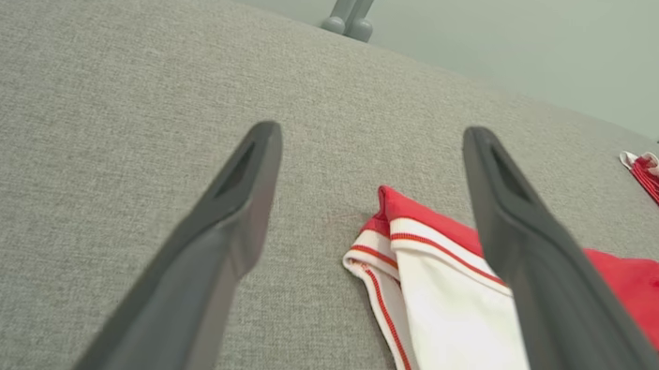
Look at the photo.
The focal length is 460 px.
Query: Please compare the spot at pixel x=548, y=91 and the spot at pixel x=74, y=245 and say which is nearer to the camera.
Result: The spot at pixel x=74, y=245.
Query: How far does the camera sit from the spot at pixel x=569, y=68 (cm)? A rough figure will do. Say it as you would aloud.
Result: Eighty-nine centimetres.
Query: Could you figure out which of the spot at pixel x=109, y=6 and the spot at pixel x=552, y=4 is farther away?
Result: The spot at pixel x=552, y=4.
